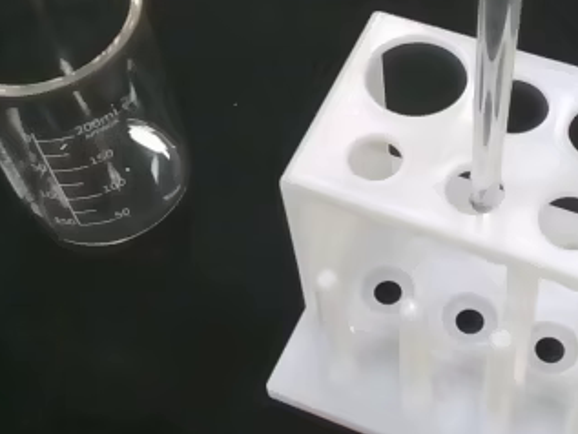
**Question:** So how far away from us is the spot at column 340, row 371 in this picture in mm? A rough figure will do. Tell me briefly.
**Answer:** 376 mm, roughly.

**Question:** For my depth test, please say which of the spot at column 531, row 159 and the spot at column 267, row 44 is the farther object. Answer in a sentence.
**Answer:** That's the spot at column 267, row 44.

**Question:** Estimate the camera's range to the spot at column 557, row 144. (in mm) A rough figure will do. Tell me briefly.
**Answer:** About 320 mm from the camera.

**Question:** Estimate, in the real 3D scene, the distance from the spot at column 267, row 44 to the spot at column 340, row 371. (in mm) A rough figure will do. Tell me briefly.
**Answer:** approx 159 mm

